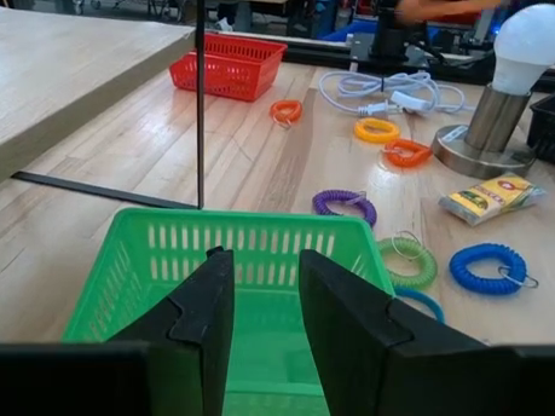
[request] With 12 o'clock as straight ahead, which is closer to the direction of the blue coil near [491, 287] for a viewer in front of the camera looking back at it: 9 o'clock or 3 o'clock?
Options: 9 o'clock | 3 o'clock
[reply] 9 o'clock
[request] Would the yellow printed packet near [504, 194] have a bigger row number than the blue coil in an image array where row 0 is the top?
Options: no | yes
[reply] no
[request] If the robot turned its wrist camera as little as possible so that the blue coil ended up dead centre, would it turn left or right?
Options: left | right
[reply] right
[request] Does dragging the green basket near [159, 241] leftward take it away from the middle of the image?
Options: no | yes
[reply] yes
